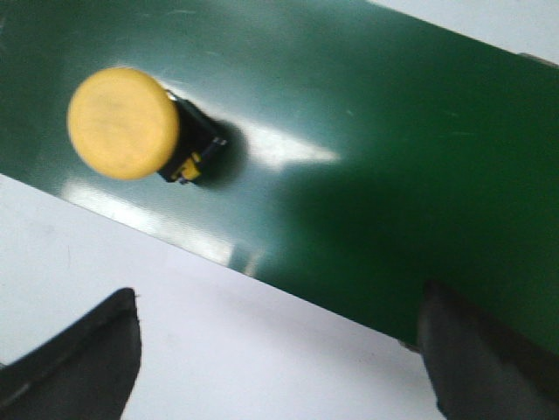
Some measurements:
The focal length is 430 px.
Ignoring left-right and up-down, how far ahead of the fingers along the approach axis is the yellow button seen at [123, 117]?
5.4 cm forward.
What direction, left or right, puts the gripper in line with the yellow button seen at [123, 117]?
left
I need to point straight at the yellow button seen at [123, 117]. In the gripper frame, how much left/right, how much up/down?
5.7 cm left and 4.5 cm up.
